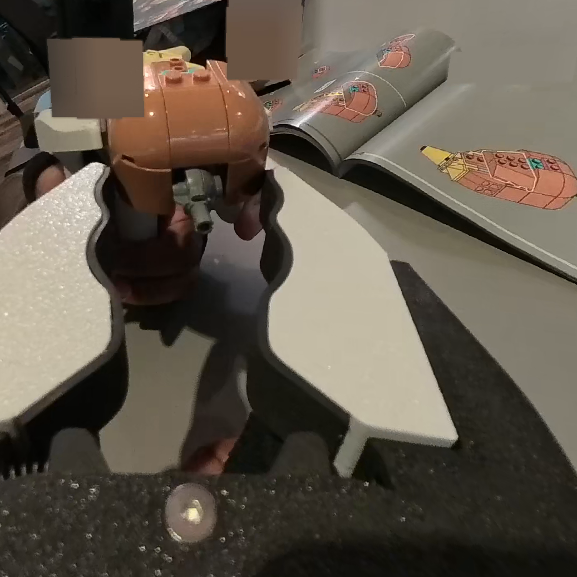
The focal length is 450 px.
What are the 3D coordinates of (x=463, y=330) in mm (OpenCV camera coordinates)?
(28, 5, 90)

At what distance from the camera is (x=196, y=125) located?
0.360ft

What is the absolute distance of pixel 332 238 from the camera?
4.05 inches

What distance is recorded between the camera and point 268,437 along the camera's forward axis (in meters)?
0.214

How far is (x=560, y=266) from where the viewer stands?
22.1 cm

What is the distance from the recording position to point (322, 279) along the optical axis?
93 millimetres

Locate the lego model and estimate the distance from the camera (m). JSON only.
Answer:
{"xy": [186, 128], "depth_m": 0.109}

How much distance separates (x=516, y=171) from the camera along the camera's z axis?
0.249 metres

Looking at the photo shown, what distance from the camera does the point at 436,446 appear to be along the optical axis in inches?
2.87

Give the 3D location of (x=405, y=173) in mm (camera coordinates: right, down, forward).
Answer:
(60, -66, 254)

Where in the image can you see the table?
(524, 35)

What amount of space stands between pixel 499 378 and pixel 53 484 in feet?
0.220

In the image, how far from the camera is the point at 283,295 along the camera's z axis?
8.7cm
